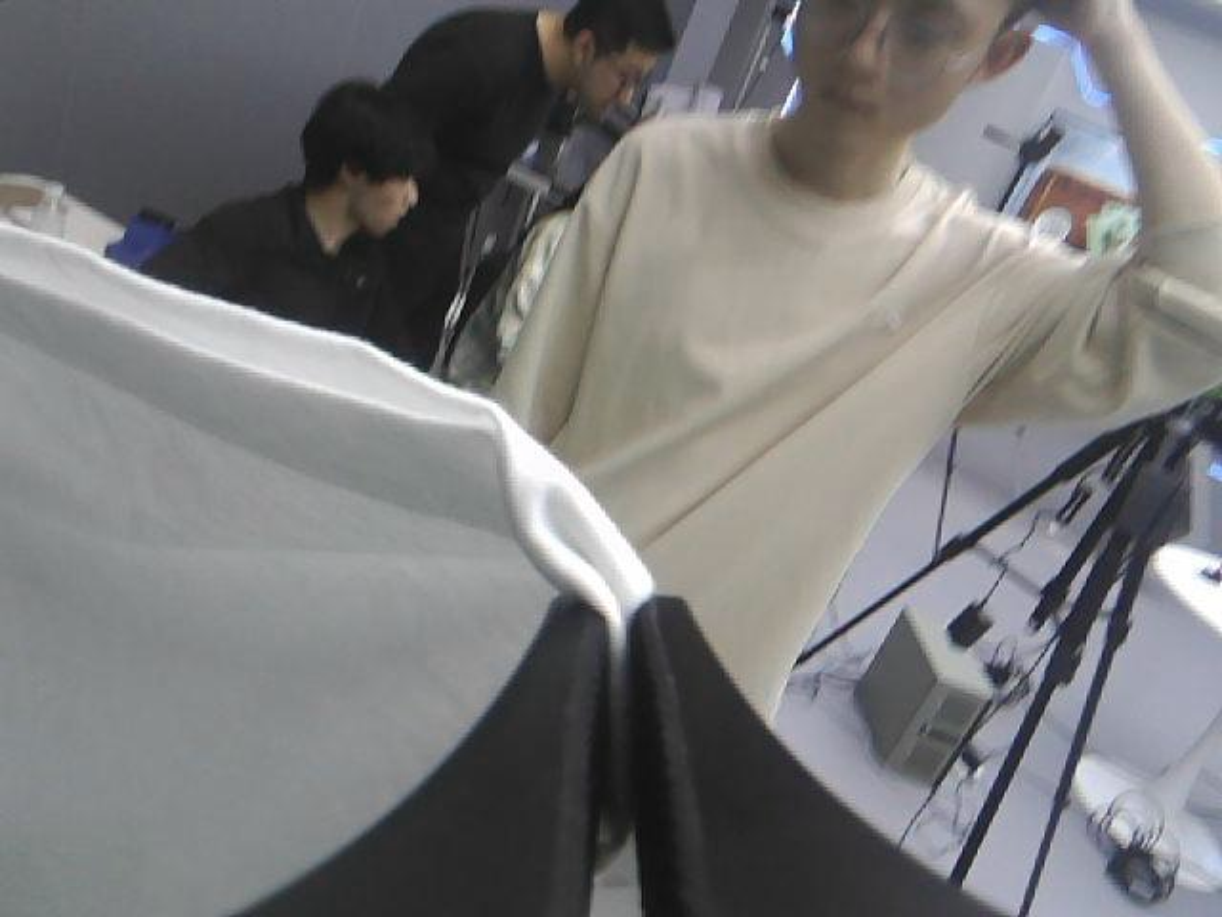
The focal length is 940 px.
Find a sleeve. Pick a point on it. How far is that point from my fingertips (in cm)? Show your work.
Where the fingertips would meet: pixel (619, 662), depth: about 12.2 cm
Sleeve: pixel (1089, 339), depth: about 73.8 cm
Ahead = object depth - fingertip depth = 73.8 - 12.2 = 61.6 cm
Right of the fingertips: about 37.2 cm
Down from the fingertips: about -9.1 cm
Distance = sqrt(ahead^2 + right^2 + down^2) = sqrt(61.6^2 + 37.2^2 + (-9.1)^2) = 72.5 cm
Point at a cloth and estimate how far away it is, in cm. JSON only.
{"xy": [745, 354], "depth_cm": 81.7}
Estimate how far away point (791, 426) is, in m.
0.830
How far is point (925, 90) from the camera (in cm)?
69.8
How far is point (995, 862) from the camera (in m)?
2.343
